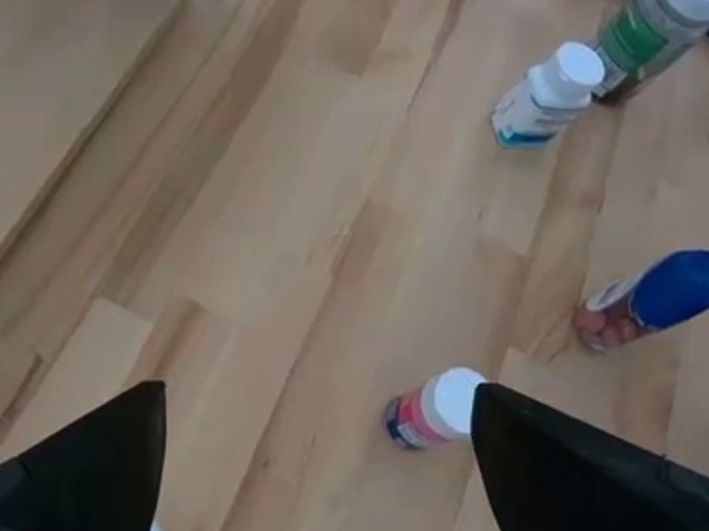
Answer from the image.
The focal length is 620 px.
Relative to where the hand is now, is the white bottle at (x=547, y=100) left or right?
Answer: Right
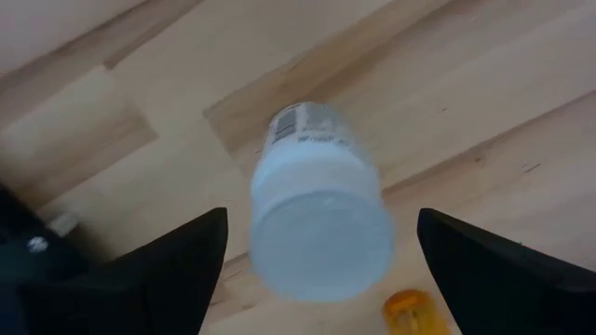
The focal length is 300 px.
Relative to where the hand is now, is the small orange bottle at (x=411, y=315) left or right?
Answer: Right
